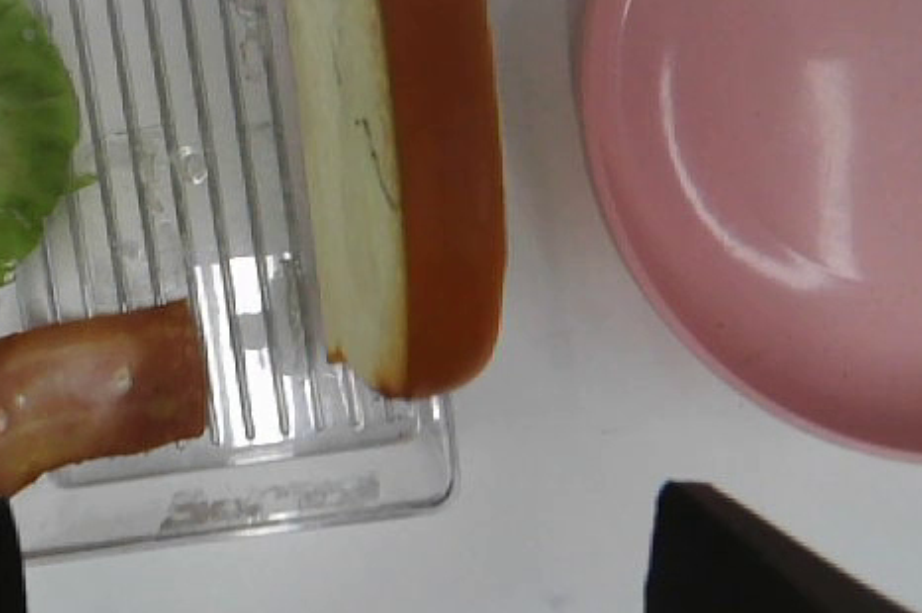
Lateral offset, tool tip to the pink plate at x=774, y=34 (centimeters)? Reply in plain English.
Compared with the fingertips, the pink plate at x=774, y=34 sits off to the side by 13.1 centimeters right.

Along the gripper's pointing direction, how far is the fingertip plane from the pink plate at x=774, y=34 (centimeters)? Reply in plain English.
Counting only the direction the gripper points, the pink plate at x=774, y=34 is ahead of the jaw tips by 18.8 centimeters.

